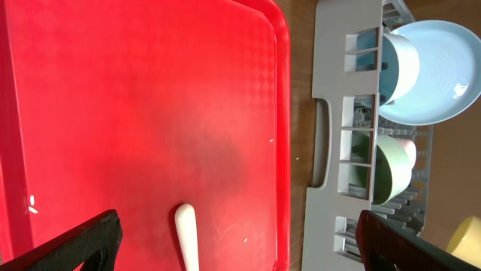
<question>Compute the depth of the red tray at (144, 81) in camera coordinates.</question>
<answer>Approximately 21.5 centimetres</answer>
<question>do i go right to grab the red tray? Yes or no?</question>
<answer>No</answer>
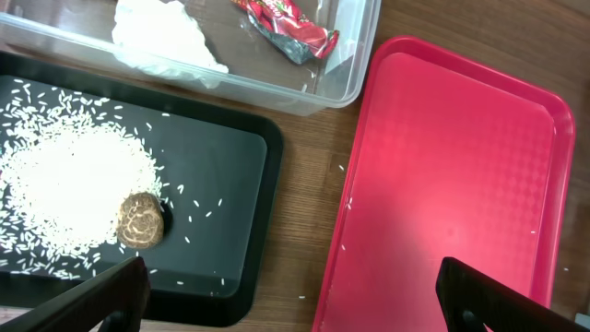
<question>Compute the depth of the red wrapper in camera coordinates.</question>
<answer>Approximately 28.7 centimetres</answer>
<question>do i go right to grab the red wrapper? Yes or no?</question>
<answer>Yes</answer>
